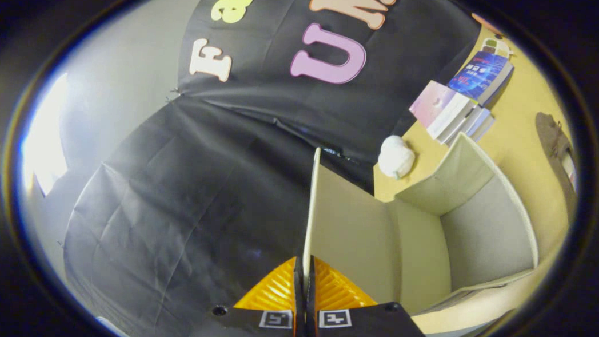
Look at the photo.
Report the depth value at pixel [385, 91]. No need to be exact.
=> 0.72 metres.
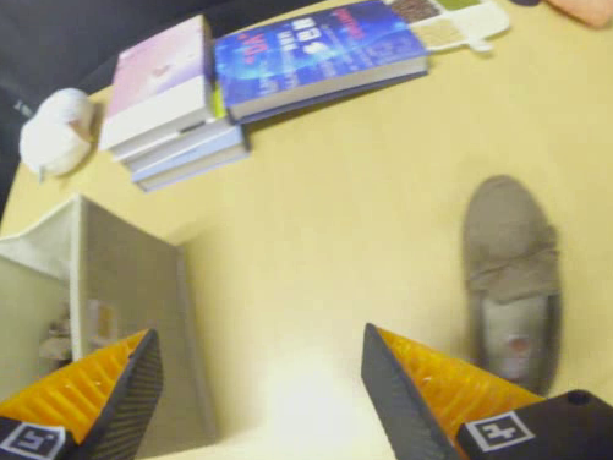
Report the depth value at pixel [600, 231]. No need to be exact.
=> 0.31 metres.
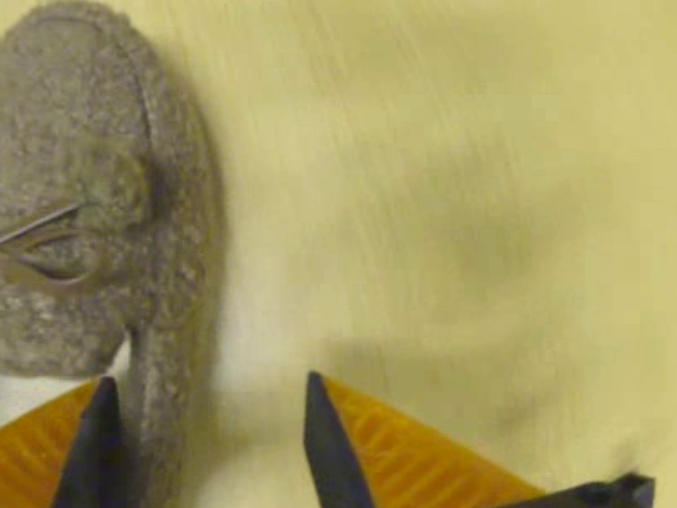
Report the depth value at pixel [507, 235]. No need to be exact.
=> 0.22 metres.
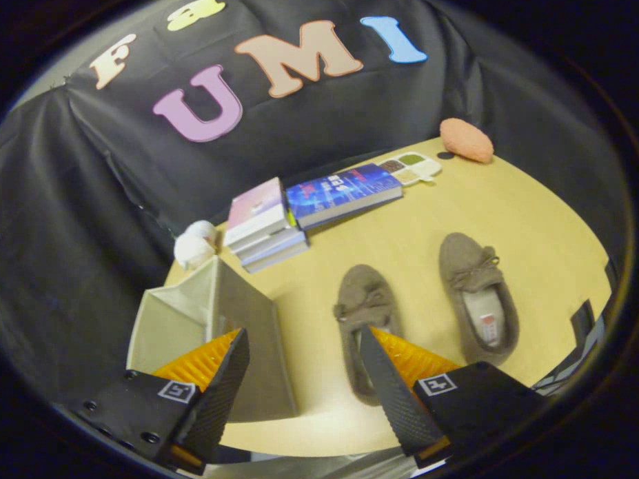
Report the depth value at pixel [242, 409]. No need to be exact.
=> 0.16 metres.
